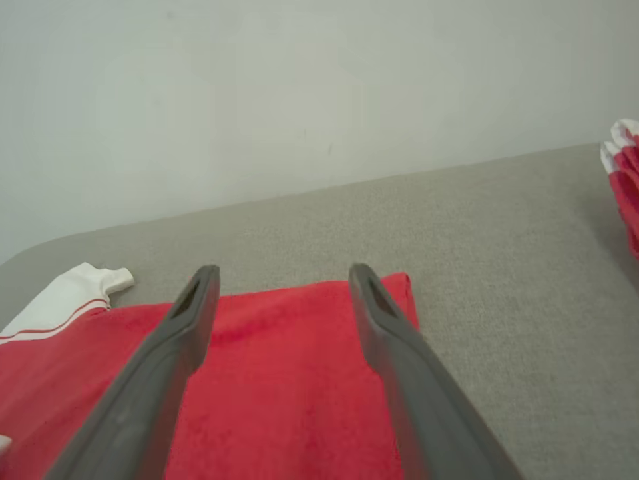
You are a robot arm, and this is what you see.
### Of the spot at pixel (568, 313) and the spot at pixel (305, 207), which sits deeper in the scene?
spot at pixel (305, 207)

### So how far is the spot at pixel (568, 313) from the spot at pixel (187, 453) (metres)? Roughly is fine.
0.24

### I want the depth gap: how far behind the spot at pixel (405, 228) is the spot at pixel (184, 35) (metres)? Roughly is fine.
0.15

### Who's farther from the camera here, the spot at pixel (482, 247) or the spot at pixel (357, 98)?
spot at pixel (357, 98)

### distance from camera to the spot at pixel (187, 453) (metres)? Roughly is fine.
0.18

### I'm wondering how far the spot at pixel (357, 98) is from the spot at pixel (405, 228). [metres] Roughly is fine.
0.27

